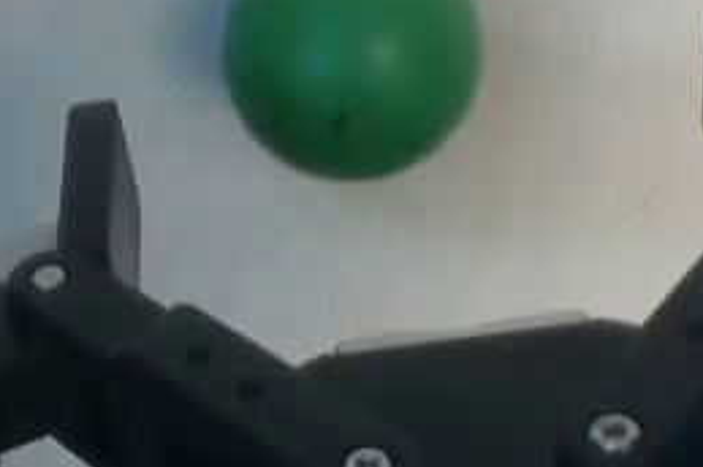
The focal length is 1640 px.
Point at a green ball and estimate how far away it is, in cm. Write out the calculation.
Location: (351, 47)
Edges: (223, 47), (479, 47)
Size in the image = 479 − 223 = 256 px
Physical size ≈ 4.2 cm
Distance from the camera = focal length × physical size ÷ size in the image = 1640 × 4.2 ÷ 256 = 26.9 cm
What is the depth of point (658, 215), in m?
0.324
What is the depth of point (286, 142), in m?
0.274
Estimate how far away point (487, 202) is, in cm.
32.3
